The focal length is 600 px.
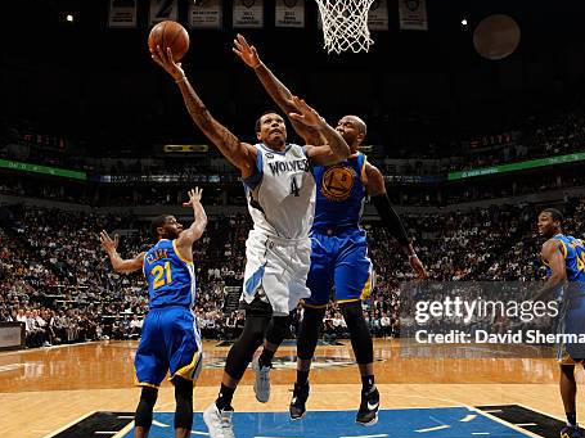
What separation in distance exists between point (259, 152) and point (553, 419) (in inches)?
179

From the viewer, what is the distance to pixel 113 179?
33583mm

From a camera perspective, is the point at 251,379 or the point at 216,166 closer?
the point at 251,379

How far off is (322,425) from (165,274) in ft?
8.67

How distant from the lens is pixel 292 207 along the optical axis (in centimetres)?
439

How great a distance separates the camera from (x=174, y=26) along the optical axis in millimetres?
4108

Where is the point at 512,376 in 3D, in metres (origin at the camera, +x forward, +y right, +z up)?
(10.68, 3.98, -2.87)

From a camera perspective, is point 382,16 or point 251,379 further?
point 382,16

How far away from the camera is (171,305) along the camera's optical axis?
15.6 ft

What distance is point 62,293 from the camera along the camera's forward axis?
84.6 ft

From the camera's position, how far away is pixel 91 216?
33.5 m

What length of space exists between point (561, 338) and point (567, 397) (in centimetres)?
54

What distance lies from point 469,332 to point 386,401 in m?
13.0

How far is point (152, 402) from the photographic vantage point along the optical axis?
181 inches

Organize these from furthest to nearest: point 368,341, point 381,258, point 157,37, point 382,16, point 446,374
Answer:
point 381,258 > point 382,16 > point 446,374 > point 368,341 > point 157,37

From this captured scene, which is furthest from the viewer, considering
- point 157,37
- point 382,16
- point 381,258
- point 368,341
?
point 381,258

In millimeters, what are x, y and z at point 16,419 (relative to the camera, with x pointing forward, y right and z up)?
(7025, -3133, -2281)

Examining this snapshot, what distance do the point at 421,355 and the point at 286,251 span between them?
40.8 feet

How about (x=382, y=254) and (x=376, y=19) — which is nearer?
(x=376, y=19)

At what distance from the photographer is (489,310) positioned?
19.5 m

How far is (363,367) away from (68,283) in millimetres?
24947

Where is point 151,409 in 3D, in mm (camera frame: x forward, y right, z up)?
(4573, -1057, -1427)

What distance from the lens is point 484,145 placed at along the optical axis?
34.2m
